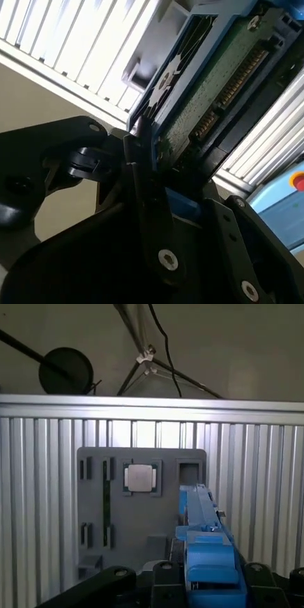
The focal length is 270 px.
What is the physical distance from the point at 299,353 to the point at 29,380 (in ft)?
4.062

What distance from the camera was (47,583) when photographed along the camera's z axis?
474 millimetres

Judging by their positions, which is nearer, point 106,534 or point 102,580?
point 102,580

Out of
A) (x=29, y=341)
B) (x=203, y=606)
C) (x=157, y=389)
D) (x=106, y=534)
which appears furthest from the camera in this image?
(x=29, y=341)

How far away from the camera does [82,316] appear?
49.35 inches

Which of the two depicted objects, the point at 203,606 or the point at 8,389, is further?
the point at 8,389

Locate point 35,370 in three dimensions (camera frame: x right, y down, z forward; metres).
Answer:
(-0.527, -0.387, 1.296)

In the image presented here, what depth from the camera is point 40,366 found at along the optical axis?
1257 millimetres

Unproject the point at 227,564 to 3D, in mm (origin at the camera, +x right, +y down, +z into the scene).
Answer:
(27, 39, 95)

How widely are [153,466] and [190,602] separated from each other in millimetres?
342

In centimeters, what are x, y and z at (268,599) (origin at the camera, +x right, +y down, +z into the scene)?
(3.5, 4.3, 7.7)

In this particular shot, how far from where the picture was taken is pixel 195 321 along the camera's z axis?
1211 mm

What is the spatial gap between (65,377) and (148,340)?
402mm

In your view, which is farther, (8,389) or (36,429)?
(8,389)

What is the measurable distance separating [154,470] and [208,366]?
36.81 inches

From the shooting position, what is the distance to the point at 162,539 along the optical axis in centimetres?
43.4

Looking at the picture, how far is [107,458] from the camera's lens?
0.422 meters

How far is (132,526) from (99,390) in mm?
943

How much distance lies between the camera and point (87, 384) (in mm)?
1245

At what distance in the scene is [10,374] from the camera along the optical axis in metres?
1.310

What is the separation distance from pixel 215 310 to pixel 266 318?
233 millimetres

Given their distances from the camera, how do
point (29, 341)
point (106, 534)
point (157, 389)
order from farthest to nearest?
point (29, 341)
point (157, 389)
point (106, 534)

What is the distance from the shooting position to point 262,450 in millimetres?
427
